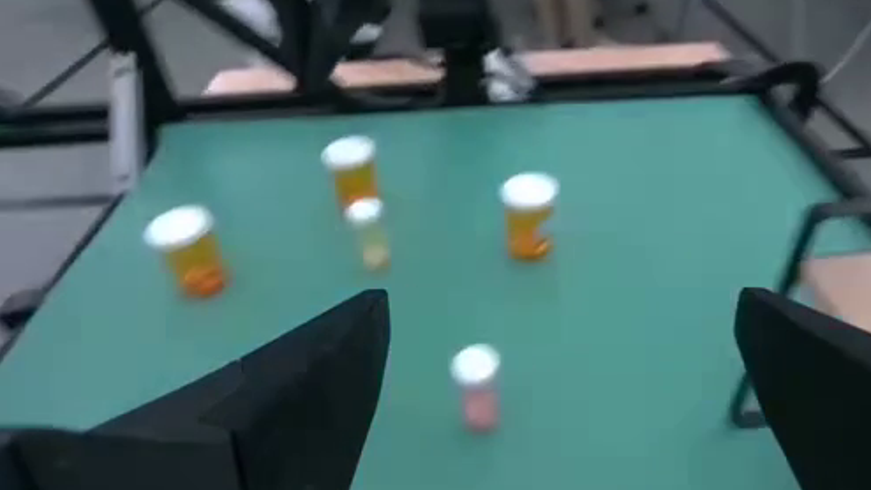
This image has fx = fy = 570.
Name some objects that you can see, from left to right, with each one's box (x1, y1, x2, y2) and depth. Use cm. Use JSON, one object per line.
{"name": "small yellow vial", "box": [145, 206, 229, 298], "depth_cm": 44.2}
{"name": "small yellow vial", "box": [321, 136, 379, 208], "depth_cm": 51.9}
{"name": "pink vial white cap", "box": [321, 136, 376, 171], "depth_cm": 52.9}
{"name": "small yellow vial", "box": [346, 197, 390, 271], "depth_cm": 46.4}
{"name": "pink vial white cap", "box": [451, 344, 501, 386], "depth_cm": 34.3}
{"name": "small yellow vial", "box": [501, 173, 559, 261], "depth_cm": 46.5}
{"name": "pink vial white cap", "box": [501, 173, 559, 210], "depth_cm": 47.3}

